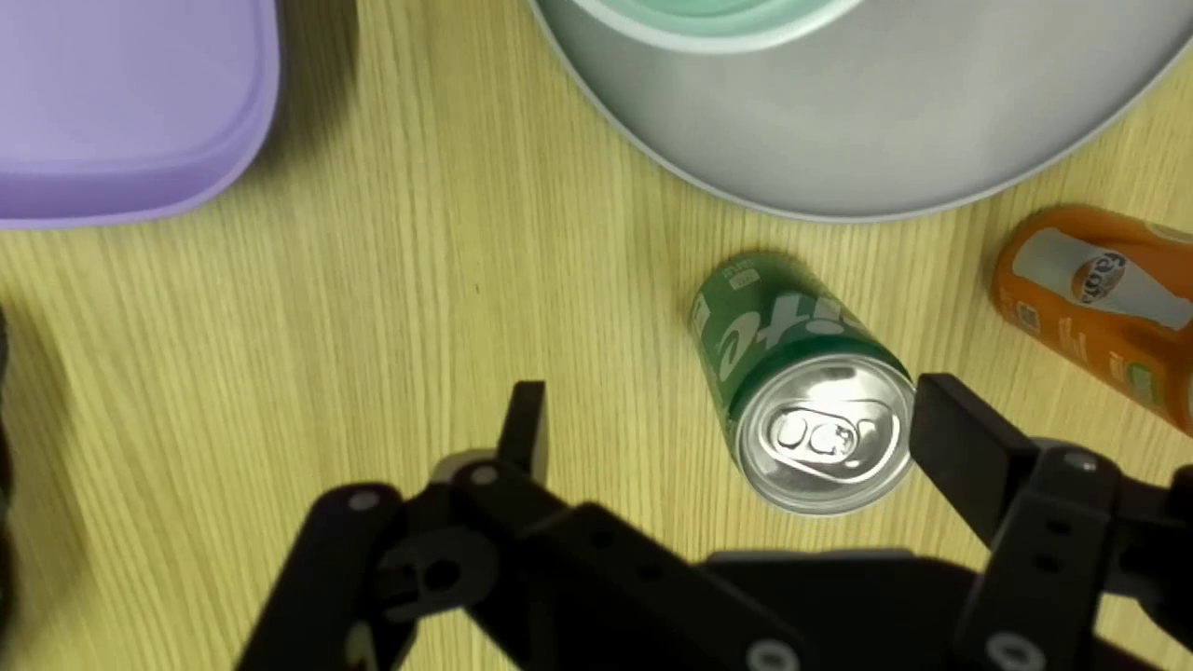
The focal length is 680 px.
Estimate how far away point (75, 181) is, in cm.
25.2
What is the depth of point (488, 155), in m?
0.260
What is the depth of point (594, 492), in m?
0.314
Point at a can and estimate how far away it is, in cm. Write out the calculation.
Pixel: (793, 345)
Edge pixels: (729, 452), (859, 323)
Span in pixels = √((859 − 729)² + (452 − 323)²) = 183 px
Physical span ≈ 5.5 cm
Depth = focal length × physical span / span in pixels = 680 × 5.5 / 183 = 20.4 cm
